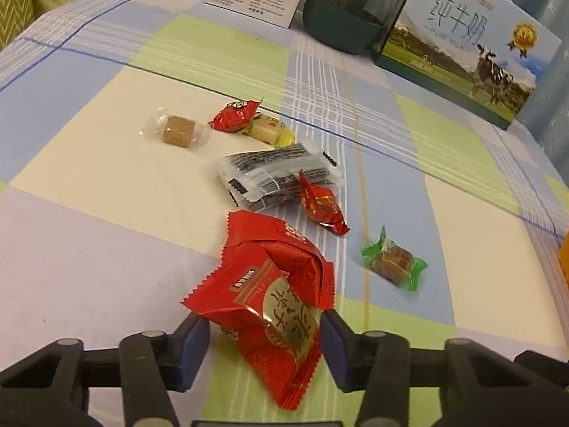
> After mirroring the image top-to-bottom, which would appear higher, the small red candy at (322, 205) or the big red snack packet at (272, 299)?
the big red snack packet
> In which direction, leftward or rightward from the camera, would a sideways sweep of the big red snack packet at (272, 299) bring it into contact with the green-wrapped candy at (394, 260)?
rightward
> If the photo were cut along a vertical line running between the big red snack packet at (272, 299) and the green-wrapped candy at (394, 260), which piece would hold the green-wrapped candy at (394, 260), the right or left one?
right
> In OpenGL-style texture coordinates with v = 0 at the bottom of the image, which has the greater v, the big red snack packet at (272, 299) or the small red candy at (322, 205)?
the small red candy
